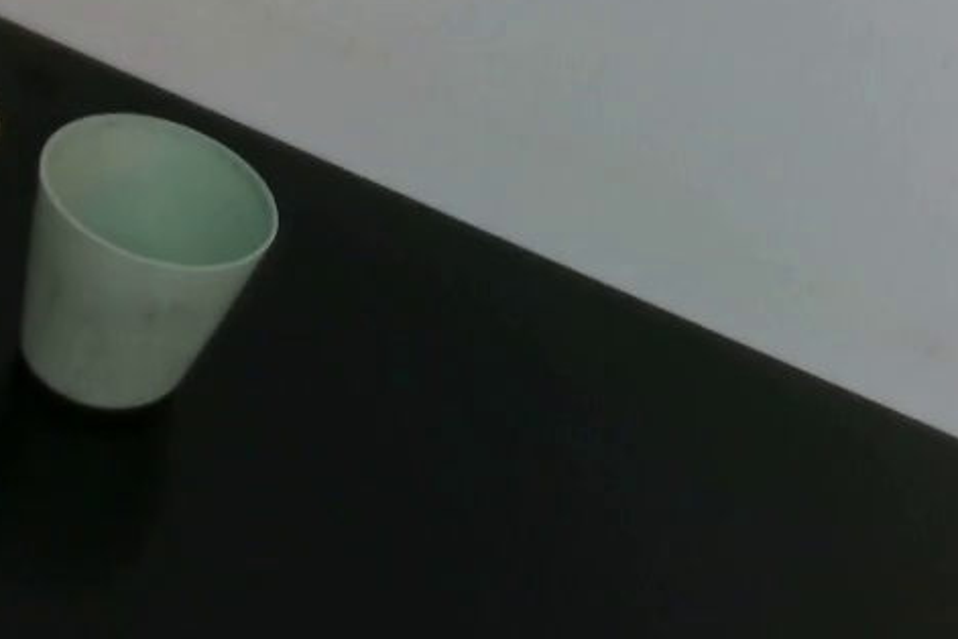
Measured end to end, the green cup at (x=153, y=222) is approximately 104 mm.
